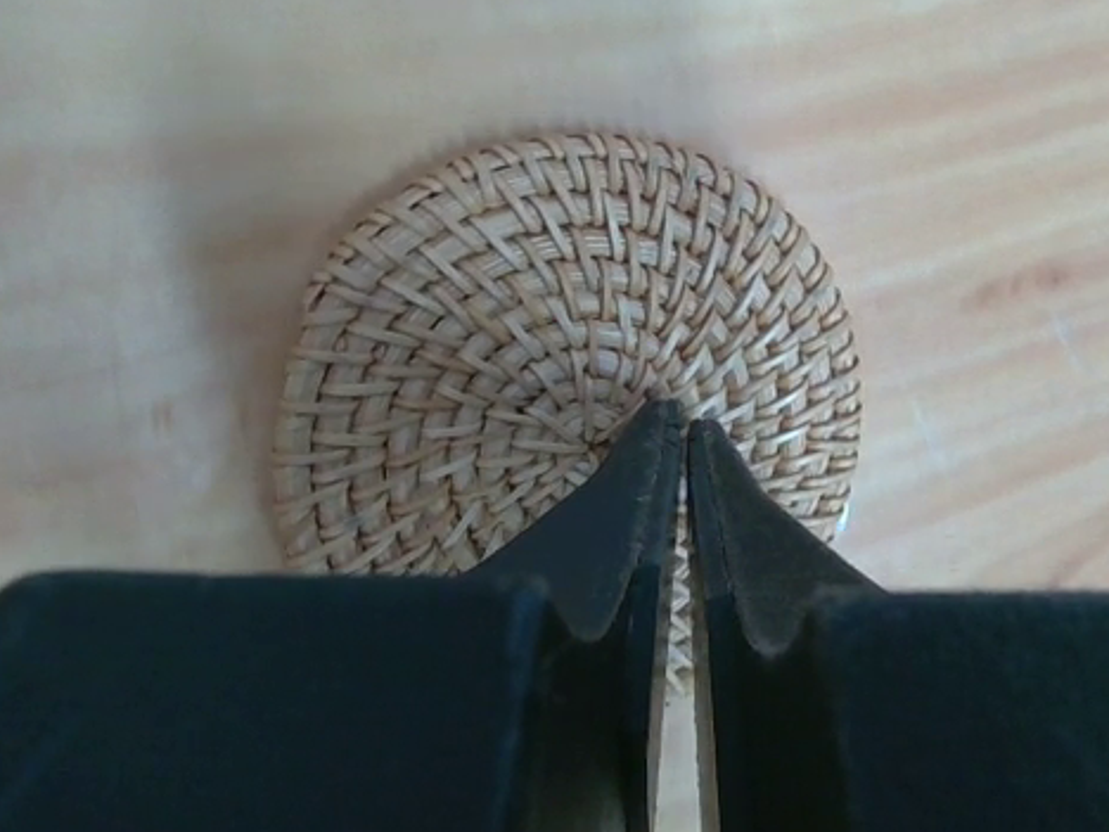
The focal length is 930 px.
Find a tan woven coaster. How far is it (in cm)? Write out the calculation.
Location: (548, 285)
Endpoints: (287, 374), (846, 324)
Size in pixels = √((846 − 287)² + (374 − 324)²) = 561 px
Actual size ≈ 9.0 cm
Distance from the camera = focal length × actual size / size in pixels = 930 × 9.0 / 561 = 14.9 cm
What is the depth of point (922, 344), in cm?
17.3
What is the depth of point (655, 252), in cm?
14.6
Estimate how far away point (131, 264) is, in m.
0.128
